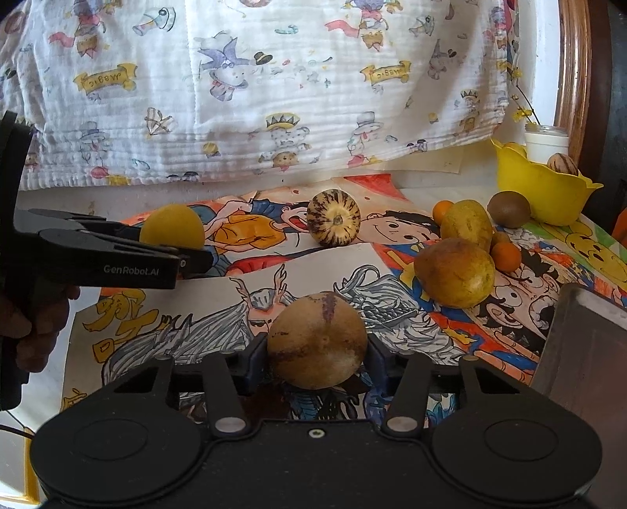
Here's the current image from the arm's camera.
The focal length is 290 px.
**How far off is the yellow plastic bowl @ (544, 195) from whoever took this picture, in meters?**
0.326 meters

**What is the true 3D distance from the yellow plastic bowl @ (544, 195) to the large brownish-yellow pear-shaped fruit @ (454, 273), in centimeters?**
30.4 centimeters

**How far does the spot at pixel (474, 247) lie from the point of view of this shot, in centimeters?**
18.4 centimeters

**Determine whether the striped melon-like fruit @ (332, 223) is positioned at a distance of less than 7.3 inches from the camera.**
no

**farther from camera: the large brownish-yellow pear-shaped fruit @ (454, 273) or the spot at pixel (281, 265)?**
the spot at pixel (281, 265)

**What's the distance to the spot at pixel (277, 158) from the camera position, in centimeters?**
30.1 centimeters

